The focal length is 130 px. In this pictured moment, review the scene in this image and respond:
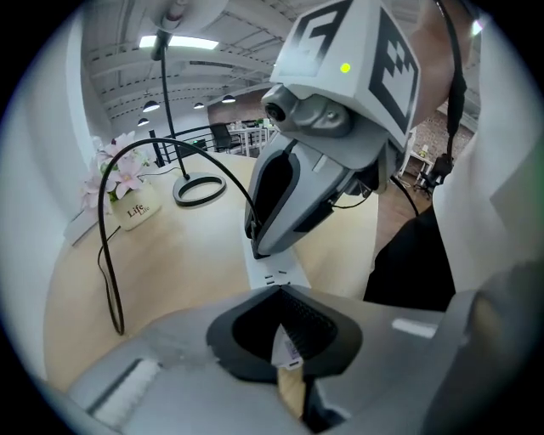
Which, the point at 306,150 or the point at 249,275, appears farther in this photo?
the point at 249,275

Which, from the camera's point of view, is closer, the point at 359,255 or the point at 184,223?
the point at 359,255

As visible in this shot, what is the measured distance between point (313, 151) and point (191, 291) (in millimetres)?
194

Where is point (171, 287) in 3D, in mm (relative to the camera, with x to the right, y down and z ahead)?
(-127, 86, 123)

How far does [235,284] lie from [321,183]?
140 millimetres

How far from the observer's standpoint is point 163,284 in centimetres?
12.4

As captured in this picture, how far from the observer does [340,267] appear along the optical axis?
0.150 m

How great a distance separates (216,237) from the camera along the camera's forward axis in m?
0.189

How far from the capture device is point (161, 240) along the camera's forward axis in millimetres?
174

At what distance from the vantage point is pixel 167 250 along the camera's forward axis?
0.161 m

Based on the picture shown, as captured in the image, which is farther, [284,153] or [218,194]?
[218,194]

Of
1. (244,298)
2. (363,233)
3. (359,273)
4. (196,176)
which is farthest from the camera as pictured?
(196,176)

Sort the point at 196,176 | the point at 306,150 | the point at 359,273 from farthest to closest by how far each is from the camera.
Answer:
the point at 196,176 > the point at 359,273 > the point at 306,150

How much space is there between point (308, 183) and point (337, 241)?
126mm

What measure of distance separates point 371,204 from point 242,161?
1.520 ft

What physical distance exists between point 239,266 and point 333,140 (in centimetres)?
16.6

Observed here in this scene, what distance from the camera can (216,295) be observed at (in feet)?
0.413

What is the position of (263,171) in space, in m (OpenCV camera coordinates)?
(-0.009, -0.047, 0.120)

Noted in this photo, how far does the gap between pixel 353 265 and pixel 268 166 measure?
16.3cm

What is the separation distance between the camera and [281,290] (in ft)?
0.259

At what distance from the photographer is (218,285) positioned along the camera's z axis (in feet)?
0.445

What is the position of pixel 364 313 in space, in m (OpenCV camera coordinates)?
(0.035, 0.037, 0.037)

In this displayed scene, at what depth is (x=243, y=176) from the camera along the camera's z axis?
0.371 metres
